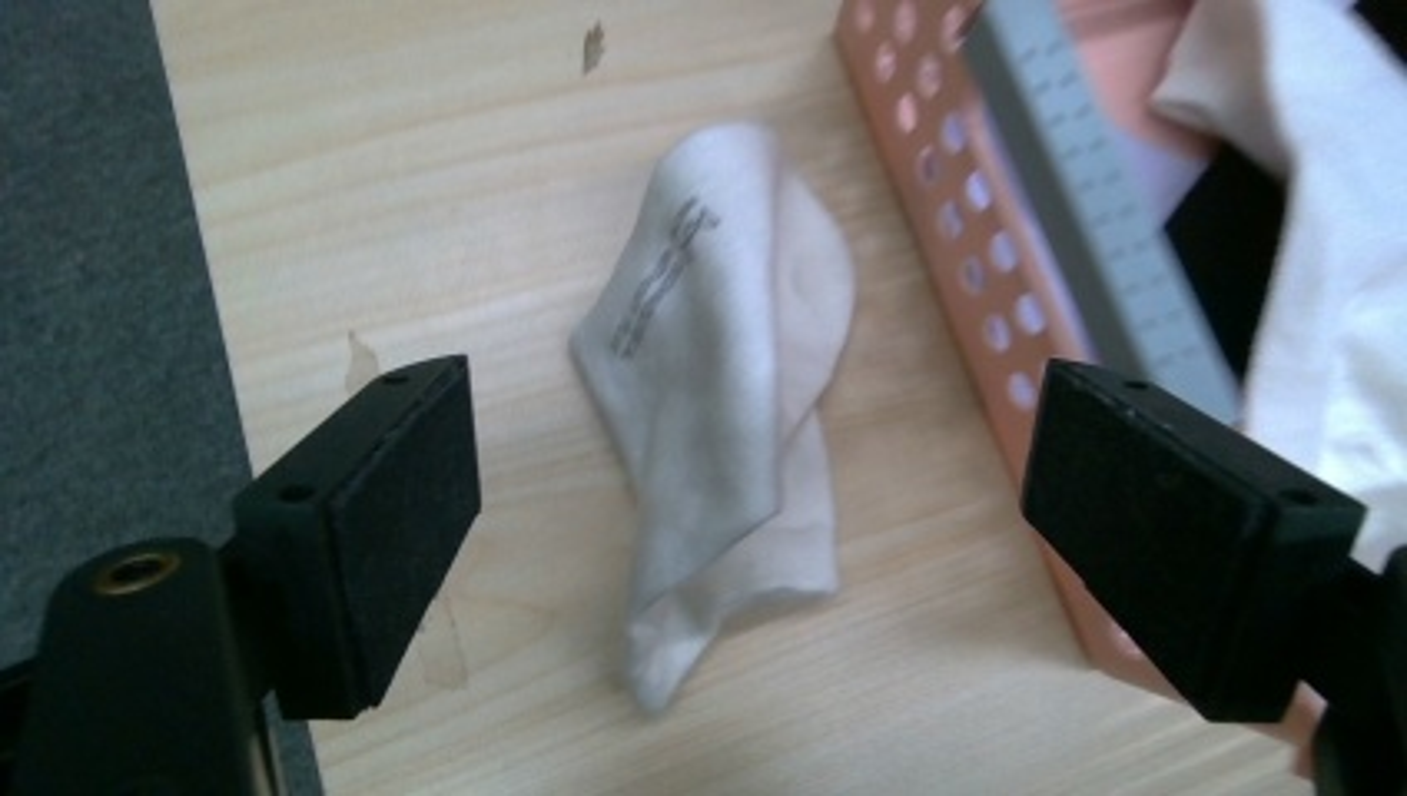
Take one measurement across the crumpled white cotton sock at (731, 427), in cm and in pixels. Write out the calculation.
Physical size: about 11.0 cm
Edge pixels: (682, 144), (762, 605)
Apparent size = sqrt((762 - 682)^2 + (605 - 144)^2) = 468 px
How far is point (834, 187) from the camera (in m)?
0.20
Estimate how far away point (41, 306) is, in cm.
79.6
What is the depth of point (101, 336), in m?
0.79
